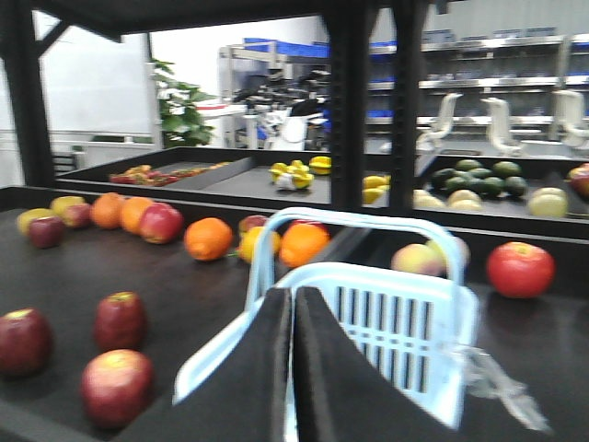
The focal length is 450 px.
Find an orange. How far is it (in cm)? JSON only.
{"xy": [209, 235], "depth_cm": 92.9}
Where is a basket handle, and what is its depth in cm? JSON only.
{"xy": [262, 266], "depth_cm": 42.7}
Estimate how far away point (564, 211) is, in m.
1.03
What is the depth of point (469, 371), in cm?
33.9
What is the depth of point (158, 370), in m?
0.60
